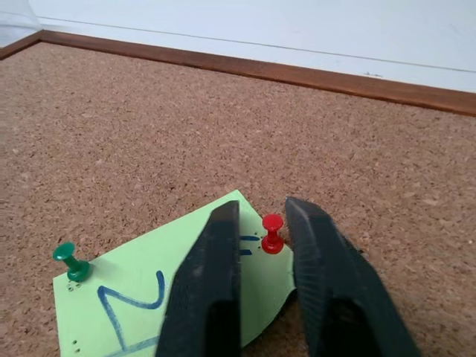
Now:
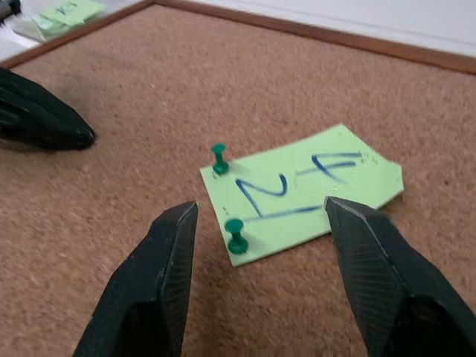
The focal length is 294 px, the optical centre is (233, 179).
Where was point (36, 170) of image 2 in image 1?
out of view
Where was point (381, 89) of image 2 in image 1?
[285, 127]
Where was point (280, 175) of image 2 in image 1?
[158, 272]
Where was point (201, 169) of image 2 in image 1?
[54, 275]
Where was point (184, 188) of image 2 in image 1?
[27, 311]
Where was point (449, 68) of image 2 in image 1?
[356, 93]
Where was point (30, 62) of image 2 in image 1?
out of view
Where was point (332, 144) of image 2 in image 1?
hidden
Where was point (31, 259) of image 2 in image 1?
out of view
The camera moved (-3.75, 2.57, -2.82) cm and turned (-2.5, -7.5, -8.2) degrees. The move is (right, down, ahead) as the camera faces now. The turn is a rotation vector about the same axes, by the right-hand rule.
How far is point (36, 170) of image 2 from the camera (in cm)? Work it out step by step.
Match in image 1: out of view, so can't triangulate
Depth ≈ 15.1 cm
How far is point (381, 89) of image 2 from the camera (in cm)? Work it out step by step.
Match in image 1: (285, 127)
Lens distortion: small
Corrected for the turn = (285, 127) rotated by (2.5, 7.5, 8.2) degrees = (335, 123)
Shift in x = 335 − 381 = -46 px
Pixels from centre = 335 − 233 = 102 px
Depth = (focal length × move right − pixels from centre × move ahead) / shift = (294 × (-3.75) − 102 × (-2.82)) / (-46) = (-1102.5 − (-287.64)) / (-46) = -814.86 / (-46) = 17.7 cm
